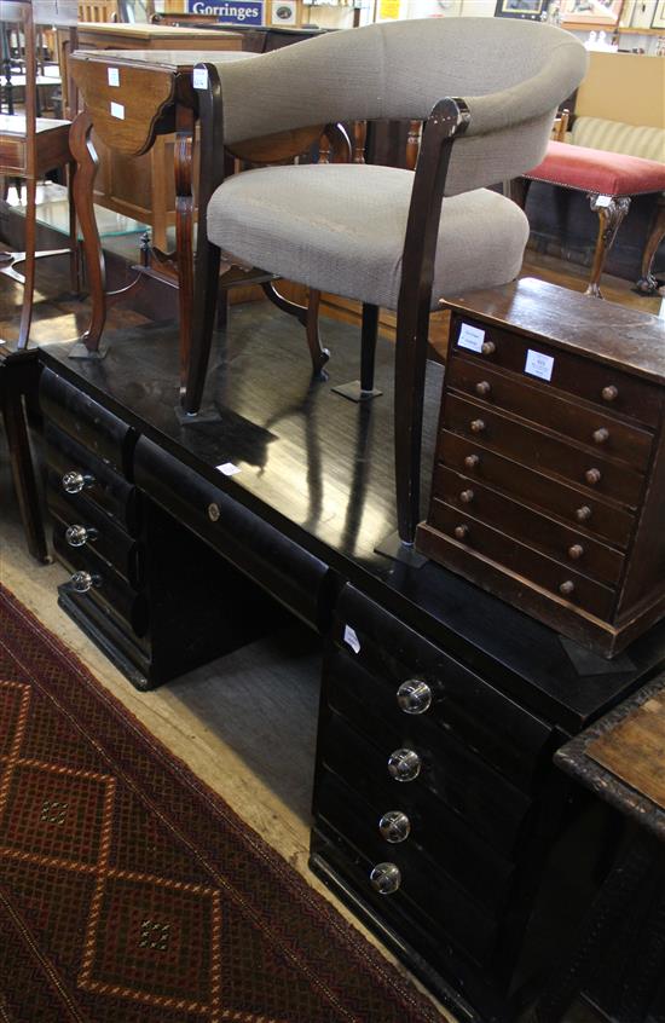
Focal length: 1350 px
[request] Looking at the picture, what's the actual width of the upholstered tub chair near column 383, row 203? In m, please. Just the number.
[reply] 0.59
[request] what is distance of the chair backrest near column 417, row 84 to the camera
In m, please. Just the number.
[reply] 2.32
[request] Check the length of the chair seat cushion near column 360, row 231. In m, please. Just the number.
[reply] 0.49
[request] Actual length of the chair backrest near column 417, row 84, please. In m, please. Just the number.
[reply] 0.60
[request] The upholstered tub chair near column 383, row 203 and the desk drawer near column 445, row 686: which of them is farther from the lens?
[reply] upholstered tub chair
